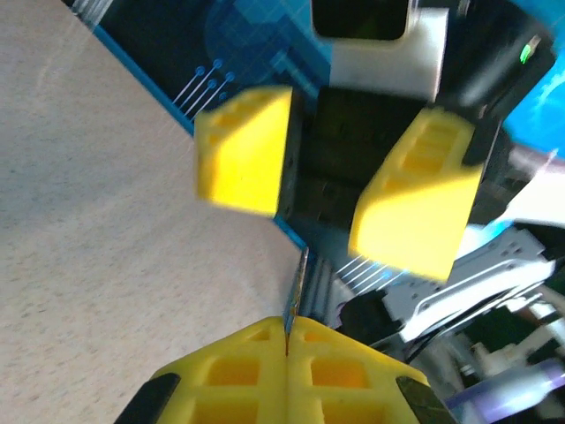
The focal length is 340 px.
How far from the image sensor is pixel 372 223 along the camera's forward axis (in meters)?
0.09

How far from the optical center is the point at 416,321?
16.91 inches

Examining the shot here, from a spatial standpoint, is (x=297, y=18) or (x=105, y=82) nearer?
(x=105, y=82)

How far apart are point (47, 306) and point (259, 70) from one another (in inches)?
22.88

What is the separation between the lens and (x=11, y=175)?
34.5cm

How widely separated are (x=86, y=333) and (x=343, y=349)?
1.000 ft

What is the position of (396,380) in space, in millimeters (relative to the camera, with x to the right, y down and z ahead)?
(21, 31, 62)

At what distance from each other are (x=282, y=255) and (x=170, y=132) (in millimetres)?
322

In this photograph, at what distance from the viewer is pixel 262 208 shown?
0.494 ft

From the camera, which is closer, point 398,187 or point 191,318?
point 398,187

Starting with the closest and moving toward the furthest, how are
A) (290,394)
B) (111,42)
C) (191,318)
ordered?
(290,394), (191,318), (111,42)

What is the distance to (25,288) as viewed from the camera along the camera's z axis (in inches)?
11.30

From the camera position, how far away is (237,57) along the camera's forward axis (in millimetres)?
710

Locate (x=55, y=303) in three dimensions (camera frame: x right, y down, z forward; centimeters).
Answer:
(-19.9, 8.0, 29.7)

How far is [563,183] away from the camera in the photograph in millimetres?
295

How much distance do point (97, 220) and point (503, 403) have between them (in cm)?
74.0

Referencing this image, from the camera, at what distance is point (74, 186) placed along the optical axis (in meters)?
0.40

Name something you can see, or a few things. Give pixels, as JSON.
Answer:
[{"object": "key", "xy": [297, 288]}]
